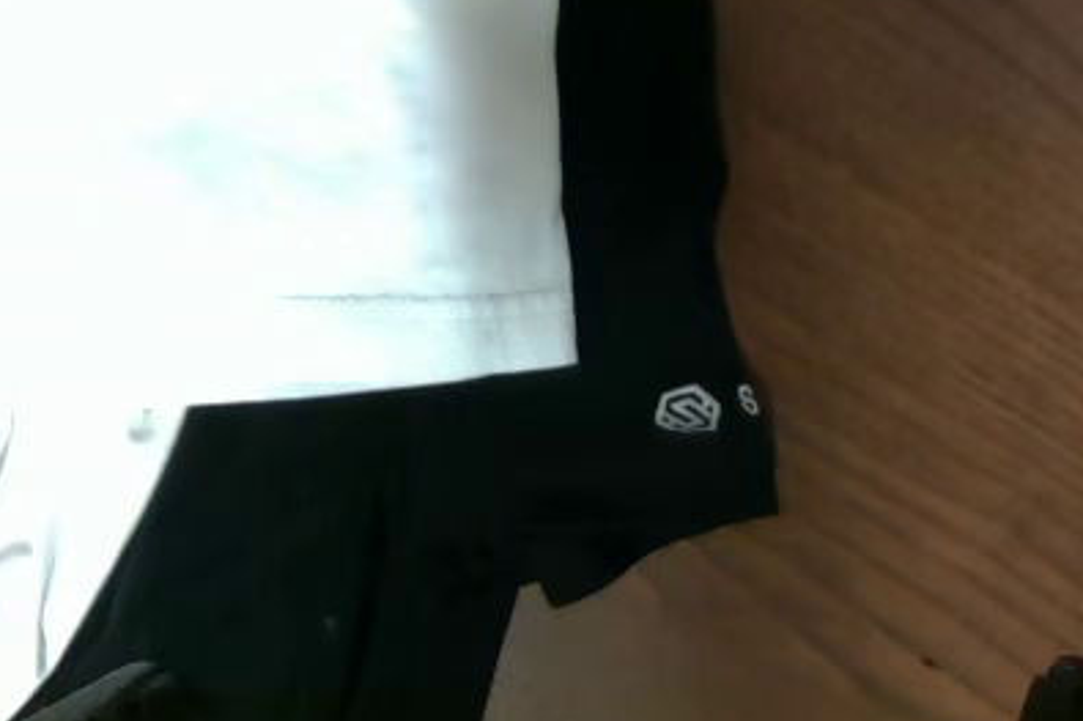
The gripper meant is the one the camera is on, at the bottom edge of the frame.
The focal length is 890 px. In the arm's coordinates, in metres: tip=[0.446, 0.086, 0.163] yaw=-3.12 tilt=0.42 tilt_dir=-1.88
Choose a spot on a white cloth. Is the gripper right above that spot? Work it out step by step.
White cloth: at (143, 132)
Where the gripper would land: (530, 487)
Offset right in the image ≈ -0.095 m
Offset up in the image ≈ 0.089 m
Image right, in the arm's axes = (cos(yaw), sin(yaw)) = (cos(-3.12), sin(-3.12)) = (-1.000, -0.022)
Image up, in the arm's axes = (-sin(yaw), cos(yaw)) = (0.022, -1.000)
Move = offset right × image right + offset up × image up = -0.095 × (-1.000, -0.022) + 0.089 × (0.022, -1.000) = (0.097, -0.087) m
Target = tip + move = (0.446, 0.086) + (0.097, -0.087) = (0.543, -0.001) m
Distance to move = √(0.097² + (-0.087)²) = 0.130 m
Lined up (within 0.02 m)? 0.130 ≥ 0.02, so no
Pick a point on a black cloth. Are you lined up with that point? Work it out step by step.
Black cloth: at (357, 519)
Where the gripper would land: (530, 487)
Offset right in the image ≈ -0.045 m
Offset up in the image ≈ -0.010 m
Image right, in the arm's axes = (cos(yaw), sin(yaw)) = (cos(-3.12), sin(-3.12)) = (-1.000, -0.022)
Image up, in the arm's axes = (-sin(yaw), cos(yaw)) = (0.022, -1.000)
Move = offset right × image right + offset up × image up = -0.045 × (-1.000, -0.022) + (-0.010) × (0.022, -1.000) = (0.045, 0.011) m
Target = tip + move = (0.446, 0.086) + (0.045, 0.011) = (0.491, 0.097) m
Distance to move = √(0.045² + 0.011²) = 0.046 m
Lined up (within 0.02 m)? 0.046 ≥ 0.02, so no
